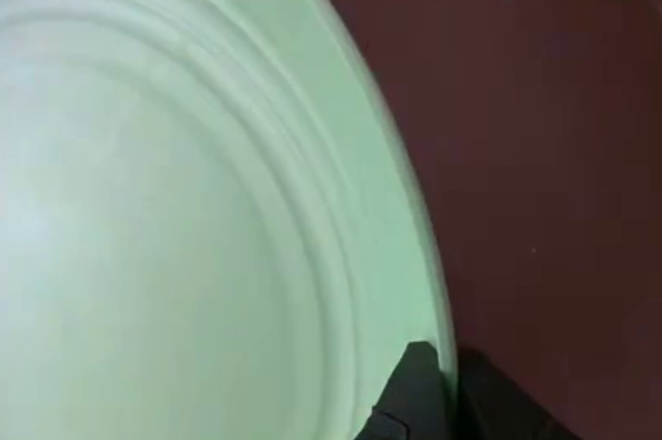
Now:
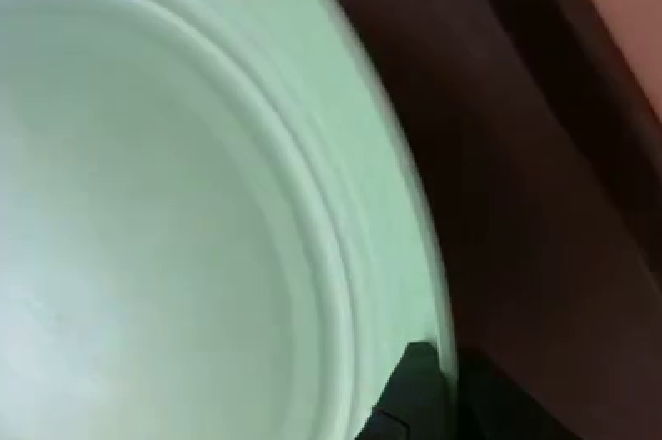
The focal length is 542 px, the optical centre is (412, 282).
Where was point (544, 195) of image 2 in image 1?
out of view
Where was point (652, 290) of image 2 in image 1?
out of view
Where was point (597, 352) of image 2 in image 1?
out of view
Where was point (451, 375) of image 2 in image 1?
on the gripper
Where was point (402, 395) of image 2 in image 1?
on the gripper
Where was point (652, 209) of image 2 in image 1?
out of view
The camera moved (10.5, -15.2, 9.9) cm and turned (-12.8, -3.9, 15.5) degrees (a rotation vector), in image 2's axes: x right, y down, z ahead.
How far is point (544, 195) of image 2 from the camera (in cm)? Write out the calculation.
In image 1: out of view, so can't triangulate
Depth ≈ 18.0 cm
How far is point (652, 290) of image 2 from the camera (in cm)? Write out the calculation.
In image 1: out of view, so can't triangulate
Depth ≈ 17.8 cm
